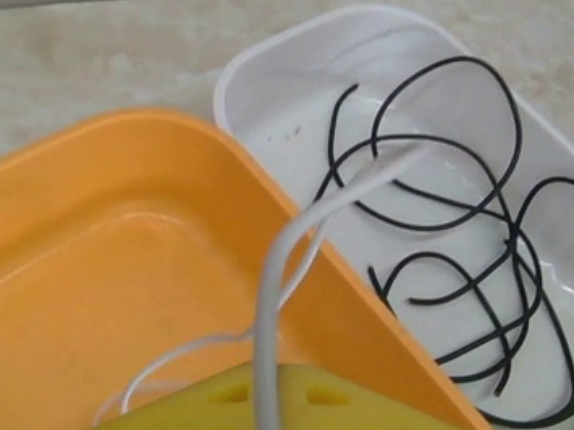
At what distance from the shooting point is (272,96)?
352 mm

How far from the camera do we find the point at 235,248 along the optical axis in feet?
0.997

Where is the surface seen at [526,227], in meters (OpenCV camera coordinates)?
(0.138, 0.007, 0.370)

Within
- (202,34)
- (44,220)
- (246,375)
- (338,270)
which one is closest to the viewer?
(246,375)

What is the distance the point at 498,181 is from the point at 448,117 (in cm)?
5.7

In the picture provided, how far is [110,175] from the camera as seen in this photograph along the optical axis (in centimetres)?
28.8

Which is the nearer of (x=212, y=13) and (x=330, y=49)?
(x=330, y=49)

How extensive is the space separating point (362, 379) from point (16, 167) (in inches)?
6.54

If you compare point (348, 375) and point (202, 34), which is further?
point (202, 34)

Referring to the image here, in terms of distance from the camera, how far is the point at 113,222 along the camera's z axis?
307 mm

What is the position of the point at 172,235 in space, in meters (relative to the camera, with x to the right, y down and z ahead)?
(-0.056, 0.010, 0.312)

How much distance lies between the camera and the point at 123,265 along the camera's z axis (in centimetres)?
30.0

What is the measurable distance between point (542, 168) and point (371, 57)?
0.117 m

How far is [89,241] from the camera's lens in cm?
30.0

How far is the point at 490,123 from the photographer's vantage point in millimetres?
361

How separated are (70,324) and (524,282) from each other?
241 mm

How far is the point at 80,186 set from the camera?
0.924ft

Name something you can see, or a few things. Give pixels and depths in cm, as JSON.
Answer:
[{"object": "orange tray", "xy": [89, 290], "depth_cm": 29.0}]
